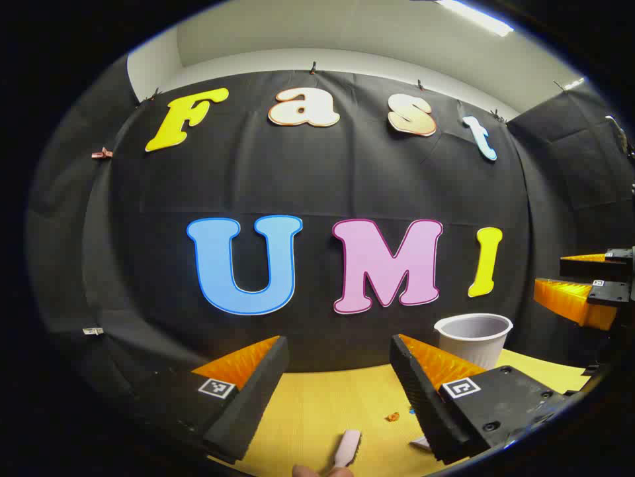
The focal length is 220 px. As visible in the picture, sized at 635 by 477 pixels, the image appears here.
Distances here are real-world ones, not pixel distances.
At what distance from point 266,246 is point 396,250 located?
34.5 centimetres

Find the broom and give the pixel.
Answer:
(347,448)

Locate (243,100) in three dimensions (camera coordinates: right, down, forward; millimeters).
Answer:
(-274, -547, 560)

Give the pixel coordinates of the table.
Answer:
(315, 411)

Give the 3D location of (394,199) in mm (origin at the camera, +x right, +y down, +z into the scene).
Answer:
(214, -127, 555)

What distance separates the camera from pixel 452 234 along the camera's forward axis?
1.879 feet

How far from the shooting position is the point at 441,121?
2.045ft

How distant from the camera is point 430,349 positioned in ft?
0.315

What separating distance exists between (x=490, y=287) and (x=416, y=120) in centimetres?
77.2

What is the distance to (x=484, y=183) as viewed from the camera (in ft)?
1.963

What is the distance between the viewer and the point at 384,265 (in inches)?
21.60

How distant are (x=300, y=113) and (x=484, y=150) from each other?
2.544ft

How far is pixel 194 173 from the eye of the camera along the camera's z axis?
50.8 cm

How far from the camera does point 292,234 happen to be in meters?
0.512

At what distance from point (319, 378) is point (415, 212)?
68.3 centimetres

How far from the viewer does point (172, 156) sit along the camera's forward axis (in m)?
0.515
